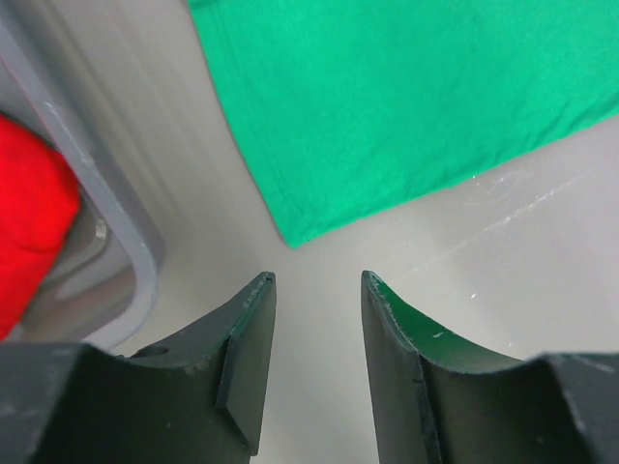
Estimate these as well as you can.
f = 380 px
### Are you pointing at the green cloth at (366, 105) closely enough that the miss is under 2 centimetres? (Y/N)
N

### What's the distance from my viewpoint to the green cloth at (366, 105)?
27.7 centimetres

